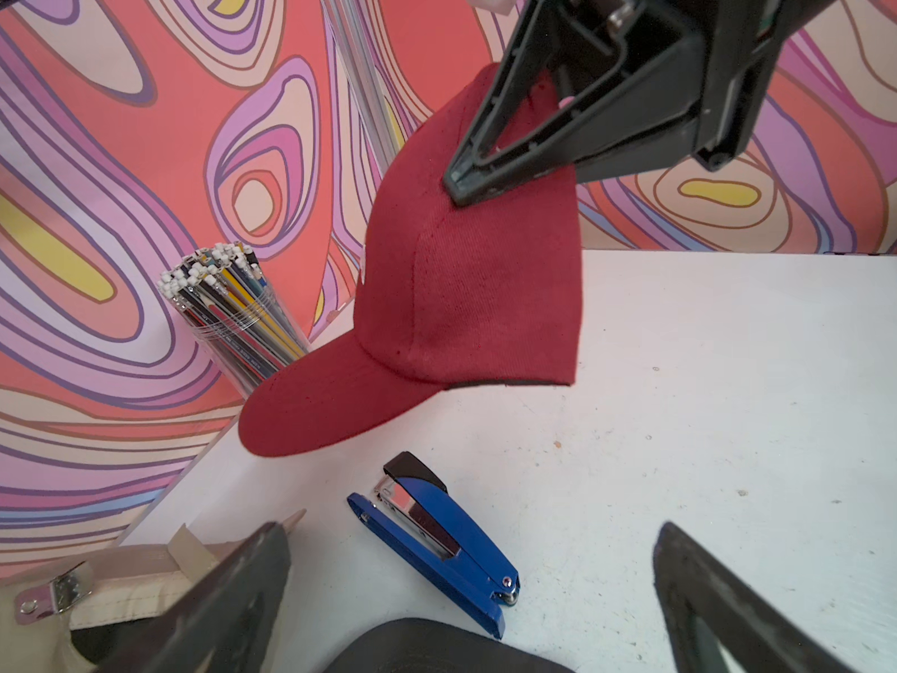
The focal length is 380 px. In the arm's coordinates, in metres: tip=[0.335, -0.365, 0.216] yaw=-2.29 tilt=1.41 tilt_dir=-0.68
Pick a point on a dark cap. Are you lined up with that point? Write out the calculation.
Dark cap: pixel (437, 647)
Spot straight below the gripper: below the picture
Error right in the picture: about -0.062 m
Error up in the picture: about 0.034 m
Picture right, in the arm's axes = (cos(yaw), sin(yaw)) = (cos(-2.29), sin(-2.29)) = (-0.659, -0.752)
Picture up, in the arm's axes = (-sin(yaw), cos(yaw)) = (0.752, -0.659)
Move = error right * picture right + error up * picture up = -0.062 * (-0.659, -0.752) + 0.034 * (0.752, -0.659) = (0.066, 0.024) m
Goal = tip + move = (0.335, -0.365) + (0.066, 0.024) = (0.401, -0.341) m
Distance to move = sqrt(0.066^2 + 0.024^2) = 0.070 m
Lined up (within 0.02 m)? 0.070 >= 0.02, so no
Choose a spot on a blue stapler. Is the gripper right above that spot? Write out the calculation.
Blue stapler: pixel (437, 535)
Spot straight below the gripper: below the picture
Error right in the picture: about -0.062 m
Error up in the picture: about 0.095 m
Picture right, in the arm's axes = (cos(yaw), sin(yaw)) = (cos(-2.29), sin(-2.29)) = (-0.659, -0.752)
Picture up, in the arm's axes = (-sin(yaw), cos(yaw)) = (0.752, -0.659)
Move = error right * picture right + error up * picture up = -0.062 * (-0.659, -0.752) + 0.095 * (0.752, -0.659) = (0.112, -0.016) m
Goal = tip + move = (0.335, -0.365) + (0.112, -0.016) = (0.447, -0.381) m
Distance to move = sqrt(0.112^2 + (-0.016)^2) = 0.113 m
Lined up (within 0.02 m)? 0.113 >= 0.02, so no
